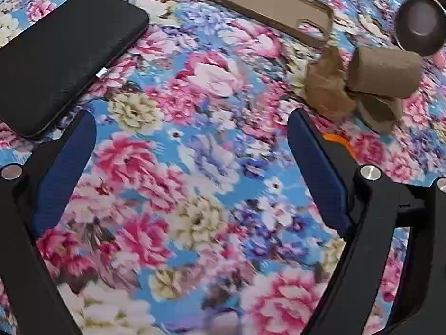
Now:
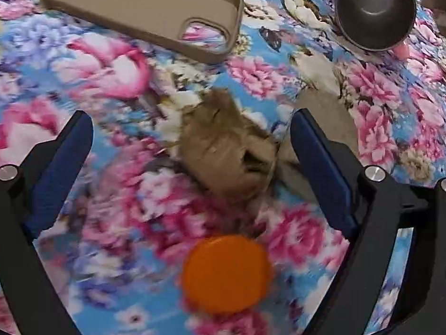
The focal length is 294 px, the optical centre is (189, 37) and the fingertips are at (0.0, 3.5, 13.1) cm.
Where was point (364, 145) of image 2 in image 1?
[408, 110]
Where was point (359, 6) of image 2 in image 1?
[410, 27]
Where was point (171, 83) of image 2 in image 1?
[293, 54]
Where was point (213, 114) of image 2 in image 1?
[327, 62]
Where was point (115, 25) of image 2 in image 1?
[256, 16]
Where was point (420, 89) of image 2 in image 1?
out of view
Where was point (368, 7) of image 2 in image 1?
[416, 29]
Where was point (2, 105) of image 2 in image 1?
[186, 51]
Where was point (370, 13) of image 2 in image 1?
[418, 33]
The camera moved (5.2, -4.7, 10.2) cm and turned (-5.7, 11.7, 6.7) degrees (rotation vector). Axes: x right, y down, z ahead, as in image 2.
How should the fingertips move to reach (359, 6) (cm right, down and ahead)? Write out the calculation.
Match in image 1: (410, 27)
Lens distortion: too large to triangulate
Depth ≈ 22.7 cm
Right of the camera ≈ 15.0 cm
Down from the camera ≈ -2.8 cm
Offset = (right, down, depth) - fingertips = (15.0, -2.8, 22.7) - (0.0, 3.5, 13.1) = (15.0, -6.3, 9.6) cm
Between the fingers? no
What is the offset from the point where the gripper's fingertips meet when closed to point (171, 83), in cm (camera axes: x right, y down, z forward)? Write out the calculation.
Match in image 1: (293, 54)
Lens distortion: small
Corrected for the turn = (293, 54) rotated by (5.7, -11.7, -6.7) degrees = (229, 16)
Shift in y = 16 - 83 = -67 px
Pixels from centre = 16 - 37 = -21 px
Depth = (focal length × move down - pixels from centre × move ahead) / shift = (294 × (-4.7) - (-21) × 10.2) / (-67) = (-1381.8 - (-214.2)) / (-67) = -1167.6 / (-67) = 17.4 cm
Right of the camera = (x - centre x) × depth / focal length = (171 - 189) × 17.4 / 294 = -1.1 cm
Down from the camera = (y - centre y) × depth / focal length = (83 - 37) × 17.4 / 294 = 2.7 cm
Offset = (right, down, depth) - fingertips = (-1.1, 2.7, 17.4) - (0.0, 3.5, 13.1) = (-1.1, -0.8, 4.3) cm
Between the fingers? no
